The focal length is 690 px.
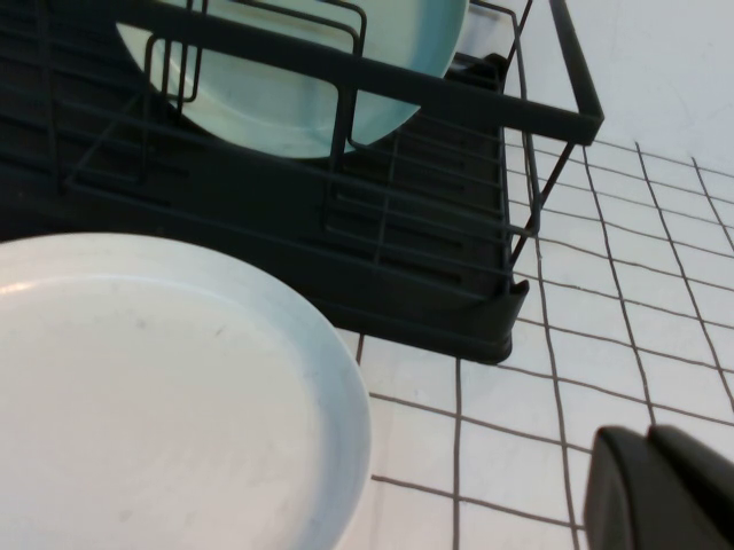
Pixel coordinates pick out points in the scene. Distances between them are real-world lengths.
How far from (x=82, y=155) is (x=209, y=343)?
0.443 feet

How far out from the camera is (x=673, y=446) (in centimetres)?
10.3

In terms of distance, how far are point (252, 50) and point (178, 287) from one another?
4.42 inches

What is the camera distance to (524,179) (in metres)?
0.48

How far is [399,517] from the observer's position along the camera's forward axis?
0.27 metres

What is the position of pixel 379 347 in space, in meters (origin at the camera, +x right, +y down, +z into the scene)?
(0.010, 0.031, 0.331)

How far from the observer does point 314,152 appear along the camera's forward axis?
0.41 meters

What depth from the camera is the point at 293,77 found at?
15.94 inches

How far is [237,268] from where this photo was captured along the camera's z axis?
0.32m

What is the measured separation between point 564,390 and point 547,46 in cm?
30.0

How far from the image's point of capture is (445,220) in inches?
15.43

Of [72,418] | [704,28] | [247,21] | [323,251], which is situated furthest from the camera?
[704,28]

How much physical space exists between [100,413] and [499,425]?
17.1 cm

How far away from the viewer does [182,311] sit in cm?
30.9

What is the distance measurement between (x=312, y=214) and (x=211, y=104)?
0.10 m

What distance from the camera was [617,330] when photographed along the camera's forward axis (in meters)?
0.39

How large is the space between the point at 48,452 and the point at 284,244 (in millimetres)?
138

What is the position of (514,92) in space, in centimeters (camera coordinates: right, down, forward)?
(11.9, -14.6, 53.2)

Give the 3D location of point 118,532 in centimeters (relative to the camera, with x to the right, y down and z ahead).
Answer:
(-8.1, 8.5, 23.6)

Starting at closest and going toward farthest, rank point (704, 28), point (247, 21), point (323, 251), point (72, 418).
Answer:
point (72, 418) → point (323, 251) → point (247, 21) → point (704, 28)

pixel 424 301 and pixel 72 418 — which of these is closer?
pixel 72 418

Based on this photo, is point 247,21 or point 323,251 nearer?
point 323,251

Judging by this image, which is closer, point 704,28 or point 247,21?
point 247,21
